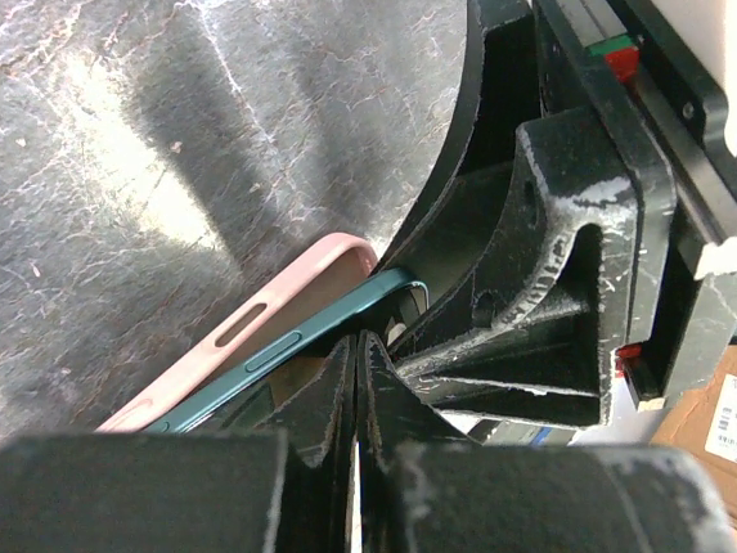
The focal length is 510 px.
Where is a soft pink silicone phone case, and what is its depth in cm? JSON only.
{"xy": [341, 259], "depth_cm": 16.7}
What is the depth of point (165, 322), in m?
0.143
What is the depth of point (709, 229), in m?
0.071
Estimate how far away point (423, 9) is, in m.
0.171
